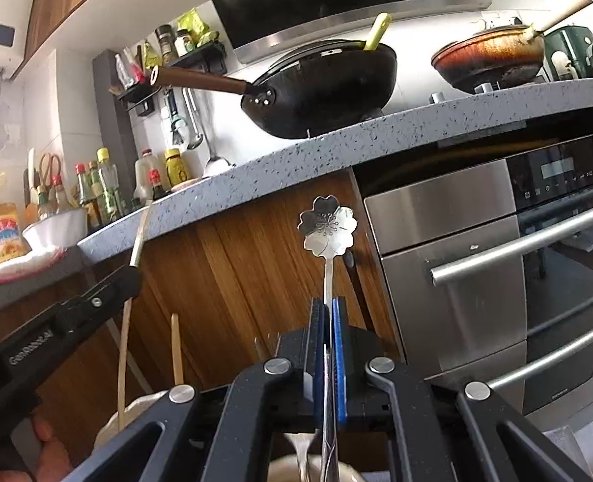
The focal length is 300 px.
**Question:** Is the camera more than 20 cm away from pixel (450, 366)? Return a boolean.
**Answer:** true

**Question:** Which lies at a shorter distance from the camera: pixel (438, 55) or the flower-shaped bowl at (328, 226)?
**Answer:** the flower-shaped bowl at (328, 226)

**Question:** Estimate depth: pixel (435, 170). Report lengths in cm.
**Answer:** 35.5 cm

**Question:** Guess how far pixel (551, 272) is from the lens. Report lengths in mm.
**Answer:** 327 mm

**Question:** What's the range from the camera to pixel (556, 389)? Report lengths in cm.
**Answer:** 36.4 cm

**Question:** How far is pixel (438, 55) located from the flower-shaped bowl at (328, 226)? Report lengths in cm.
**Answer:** 66.5 cm

